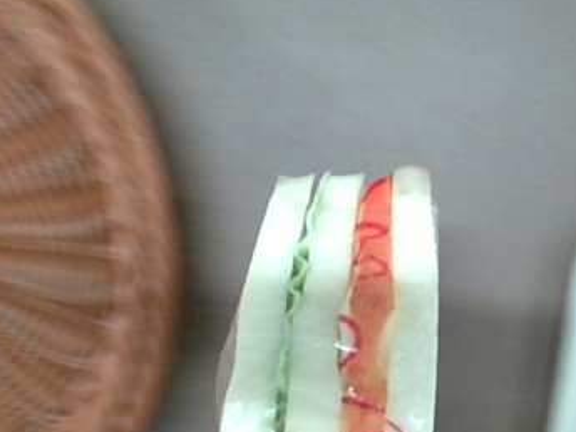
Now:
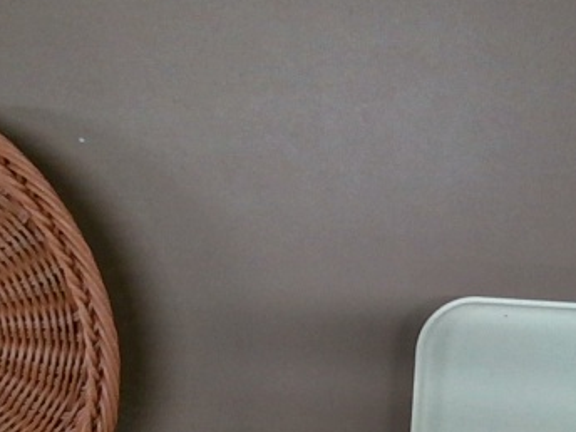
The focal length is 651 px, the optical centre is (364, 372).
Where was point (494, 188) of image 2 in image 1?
out of view
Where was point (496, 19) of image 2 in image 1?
out of view
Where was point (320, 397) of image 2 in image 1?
hidden
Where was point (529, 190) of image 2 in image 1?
out of view
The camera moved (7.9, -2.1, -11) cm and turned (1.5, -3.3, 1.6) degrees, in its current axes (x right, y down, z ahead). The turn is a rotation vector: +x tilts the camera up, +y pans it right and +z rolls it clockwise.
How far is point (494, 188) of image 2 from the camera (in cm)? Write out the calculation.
Match in image 1: out of view, so can't triangulate
Estimated depth ≈ 37.4 cm
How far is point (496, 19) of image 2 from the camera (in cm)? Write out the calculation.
Match in image 1: out of view, so can't triangulate
Estimated depth ≈ 35.3 cm
